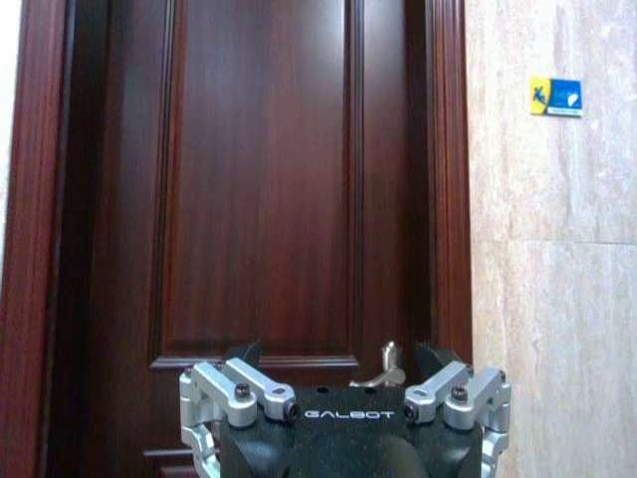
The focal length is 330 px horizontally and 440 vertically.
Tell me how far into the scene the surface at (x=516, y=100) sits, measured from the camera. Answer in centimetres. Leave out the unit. 67.8
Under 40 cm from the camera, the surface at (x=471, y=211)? no
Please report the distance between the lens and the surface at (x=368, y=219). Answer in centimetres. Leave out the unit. 71.4
